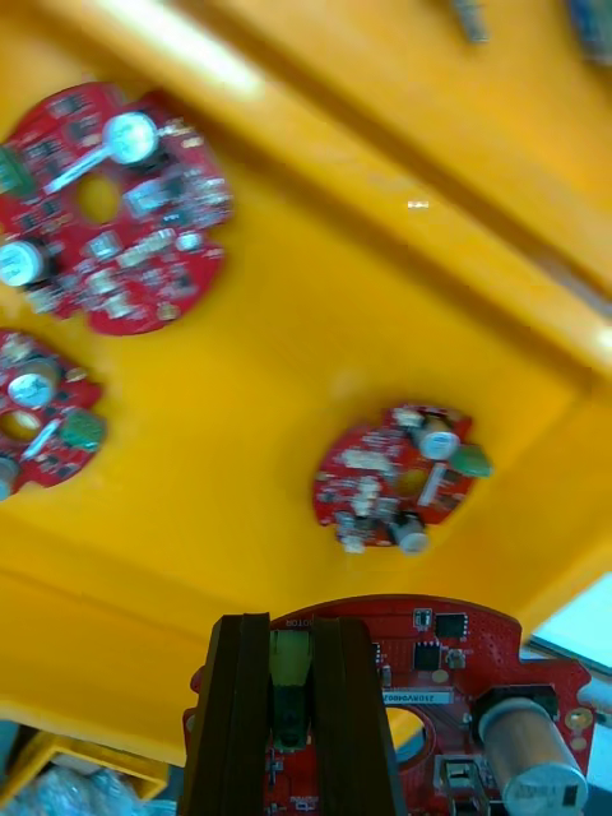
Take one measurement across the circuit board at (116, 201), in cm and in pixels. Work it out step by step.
True size ~ 9.1 cm
Edge pixels: (116, 87), (116, 333)
Size in the image = 333 - 87 = 246 px
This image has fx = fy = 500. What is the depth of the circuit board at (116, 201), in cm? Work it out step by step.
Distance = focal length * true size / size in the image = 500 * 9.1 / 246 = 18.5 cm
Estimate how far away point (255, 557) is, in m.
0.292
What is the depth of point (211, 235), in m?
0.204
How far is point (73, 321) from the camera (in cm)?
21.9
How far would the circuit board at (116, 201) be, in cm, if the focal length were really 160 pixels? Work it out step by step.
Distance = focal length * true size / size in the image = 160 * 9.1 / 246 = 5.9 cm
